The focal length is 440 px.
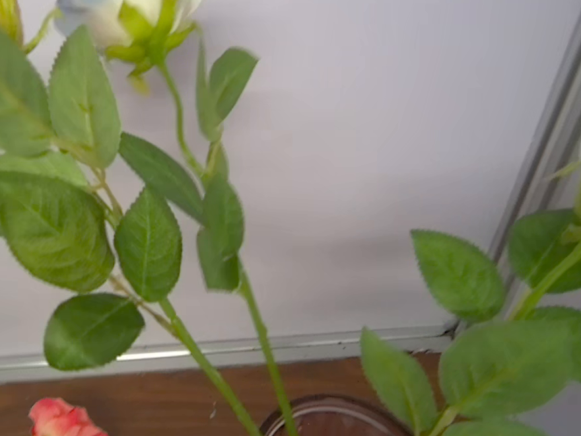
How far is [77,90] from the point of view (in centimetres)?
16.7

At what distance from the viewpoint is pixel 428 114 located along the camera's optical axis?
1.537ft

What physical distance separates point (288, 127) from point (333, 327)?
0.260m

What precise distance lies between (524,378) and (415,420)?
0.173ft

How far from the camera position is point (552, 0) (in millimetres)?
449

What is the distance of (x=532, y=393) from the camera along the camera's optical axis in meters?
0.210

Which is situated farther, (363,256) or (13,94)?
(363,256)

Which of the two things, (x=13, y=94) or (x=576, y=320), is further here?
(x=576, y=320)

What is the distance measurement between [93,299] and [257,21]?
0.279 m

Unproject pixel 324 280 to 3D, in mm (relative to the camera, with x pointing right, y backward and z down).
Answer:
(34, -541, 69)

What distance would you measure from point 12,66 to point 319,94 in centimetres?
31.3

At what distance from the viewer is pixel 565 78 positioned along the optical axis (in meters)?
0.482

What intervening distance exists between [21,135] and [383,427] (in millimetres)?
240

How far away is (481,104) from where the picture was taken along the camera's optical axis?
47.7 centimetres

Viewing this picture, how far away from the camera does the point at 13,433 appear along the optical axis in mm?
444

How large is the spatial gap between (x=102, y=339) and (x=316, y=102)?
0.312m

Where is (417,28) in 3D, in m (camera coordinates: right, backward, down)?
(0.100, -0.427, -0.148)

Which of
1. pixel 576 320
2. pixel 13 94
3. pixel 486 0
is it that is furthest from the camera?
pixel 486 0

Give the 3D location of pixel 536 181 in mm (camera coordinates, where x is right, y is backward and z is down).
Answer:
(235, -527, -31)

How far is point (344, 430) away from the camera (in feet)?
0.911

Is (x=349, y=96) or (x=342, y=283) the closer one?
(x=349, y=96)

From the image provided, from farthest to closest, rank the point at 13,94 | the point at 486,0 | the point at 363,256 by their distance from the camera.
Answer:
the point at 363,256
the point at 486,0
the point at 13,94

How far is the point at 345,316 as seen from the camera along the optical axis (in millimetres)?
578
